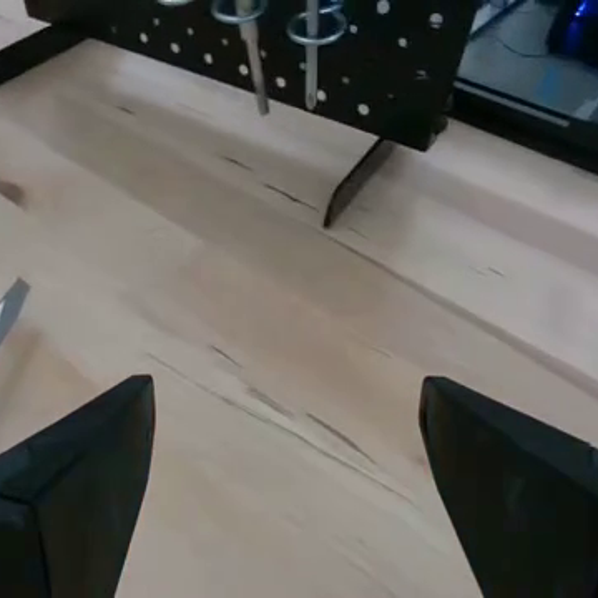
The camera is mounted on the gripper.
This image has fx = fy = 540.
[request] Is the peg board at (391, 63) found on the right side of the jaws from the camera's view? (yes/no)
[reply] Yes.
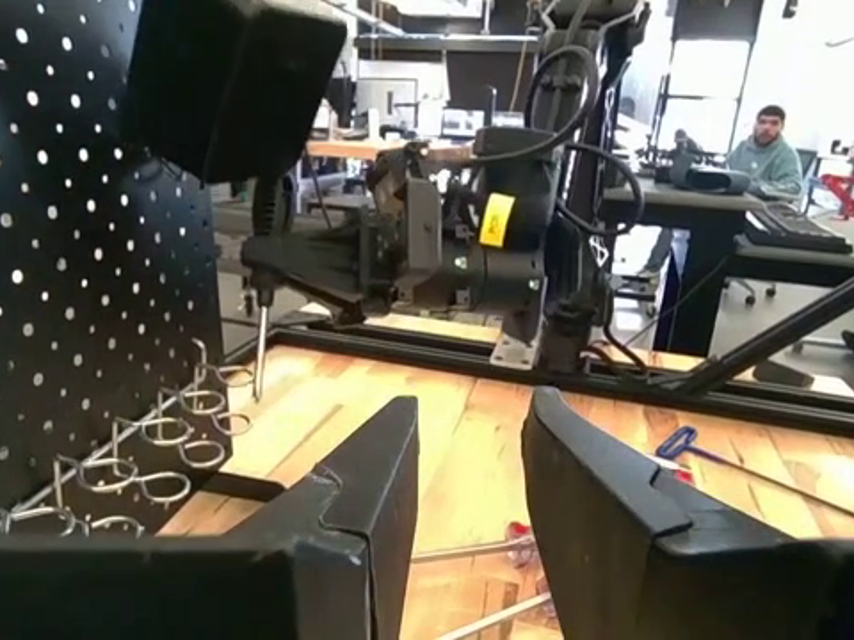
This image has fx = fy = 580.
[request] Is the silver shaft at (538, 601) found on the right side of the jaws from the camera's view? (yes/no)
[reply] Yes.
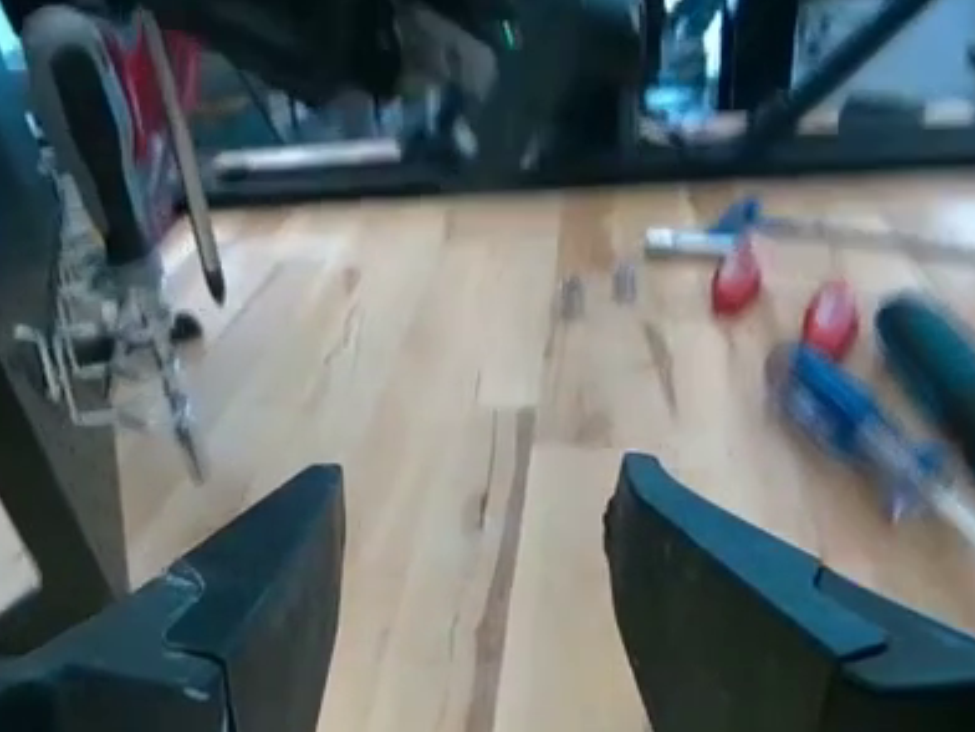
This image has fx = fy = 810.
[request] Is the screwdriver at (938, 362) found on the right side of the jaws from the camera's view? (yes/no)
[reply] Yes.
